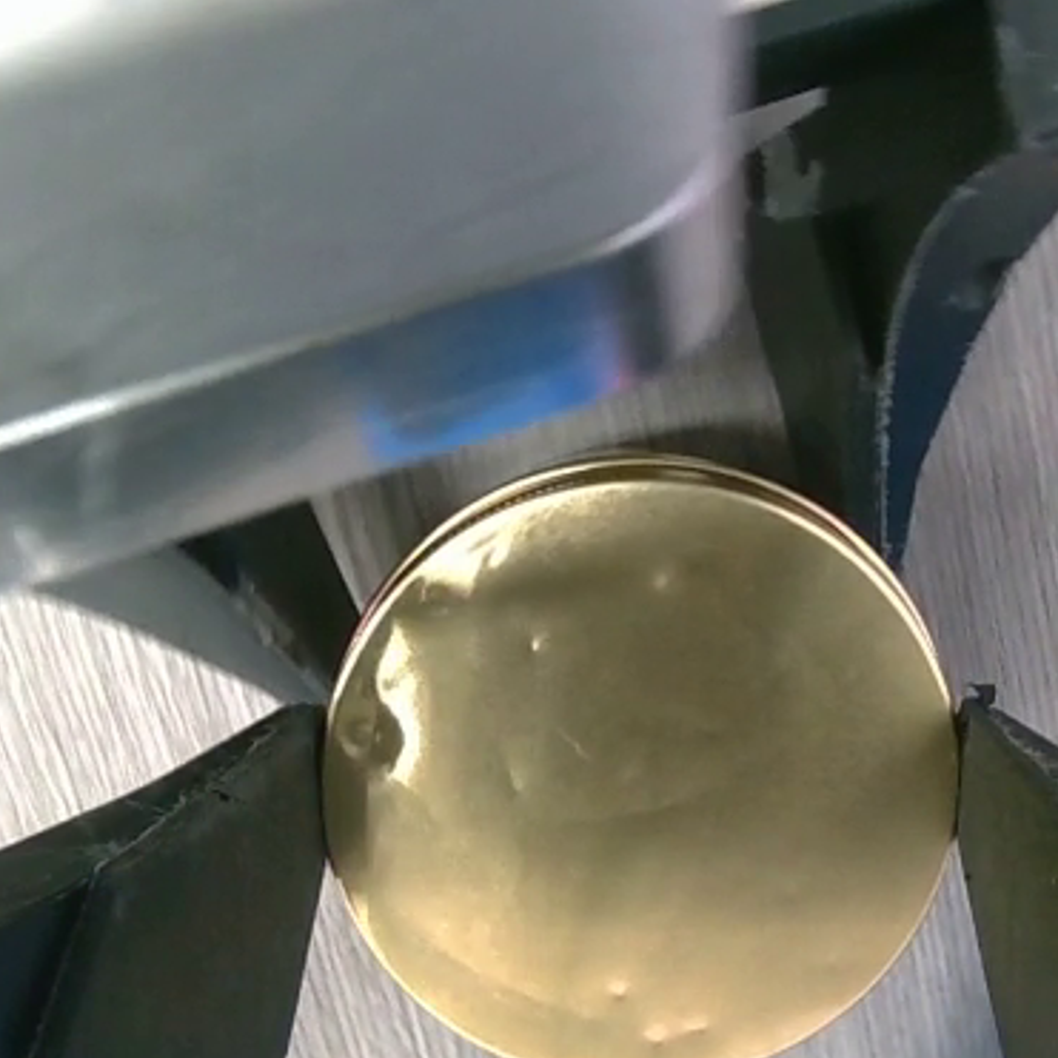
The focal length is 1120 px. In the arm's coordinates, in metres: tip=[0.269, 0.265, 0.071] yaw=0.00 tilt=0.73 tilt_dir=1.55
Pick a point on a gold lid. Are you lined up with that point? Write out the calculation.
Gold lid: at (643, 768)
Going straight down, the gripper lands at: (647, 738)
Gap right in the picture ≈ 0.000 m
Gap up in the picture ≈ -0.001 m
Picture right, in the arm's axes = (cos(yaw), sin(yaw)) = (cos(0.00), sin(0.00)) = (1.000, 0.000)
Picture up, in the arm's axes = (-sin(yaw), cos(yaw)) = (0.000, 1.000)
Move = gap right × picture right + gap up × picture up = 0.000 × (1.000, 0.000) + (-0.001) × (0.000, 1.000) = (0.000, -0.001) m
New position = tip + move = (0.269, 0.265) + (0.000, -0.001) = (0.269, 0.264) m
Distance to move = √(0.000² + (-0.001)²) = 0.001 m
Lined up (within 0.02 m)? 0.001 < 0.02, so yes
